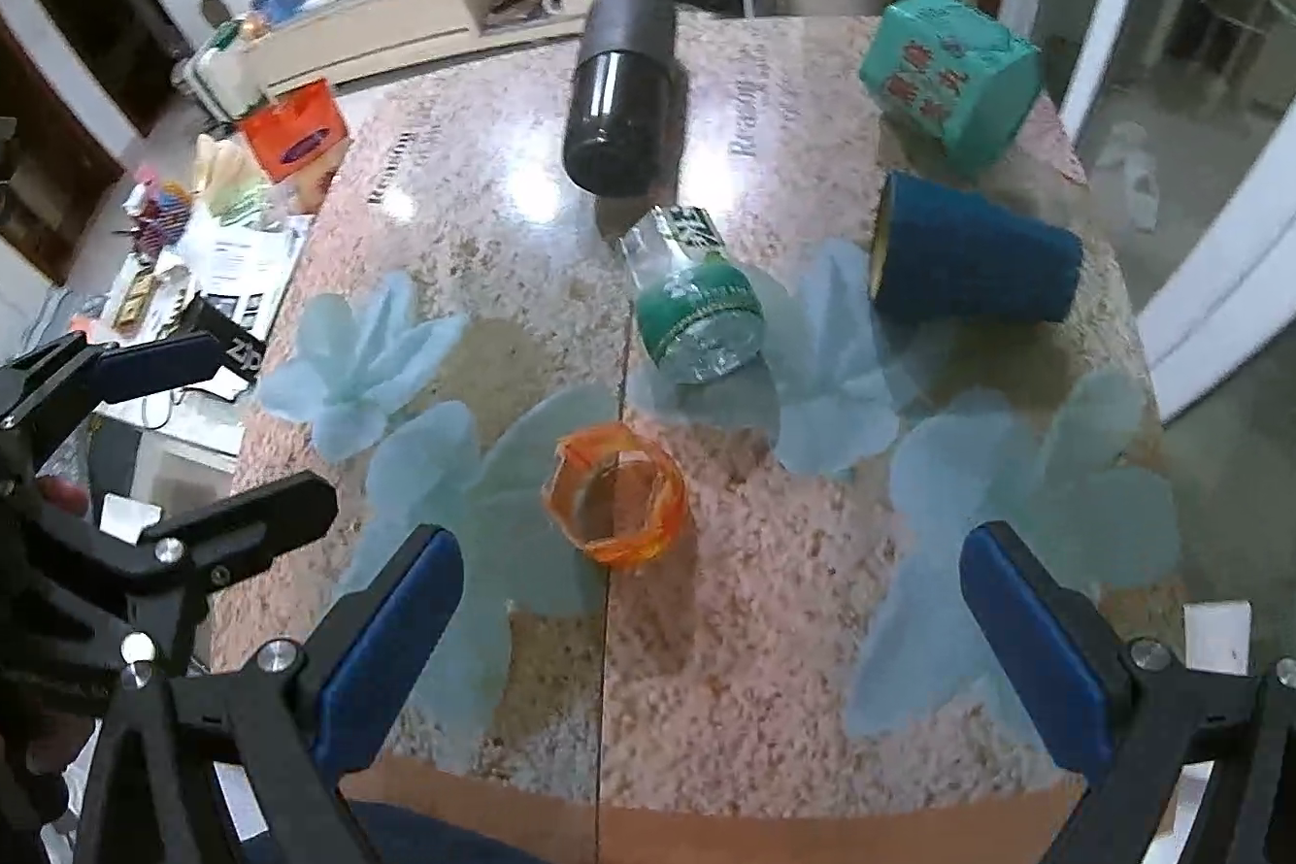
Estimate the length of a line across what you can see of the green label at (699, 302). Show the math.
Physical span: about 5.9 cm
Edge pixels: (640, 331), (747, 280)
Apparent span = sqrt((747 - 640)^2 + (331 - 280)^2) = 119 px
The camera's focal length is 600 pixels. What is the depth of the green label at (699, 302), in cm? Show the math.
Distance = focal length * physical span / apparent span = 600 * 5.9 / 119 = 29.7 cm
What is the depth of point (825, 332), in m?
0.339
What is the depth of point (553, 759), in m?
0.252
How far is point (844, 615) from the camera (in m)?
0.271
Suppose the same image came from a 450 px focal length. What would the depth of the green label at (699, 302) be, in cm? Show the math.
Distance = focal length * physical span / apparent span = 450 * 5.9 / 119 = 22.3 cm
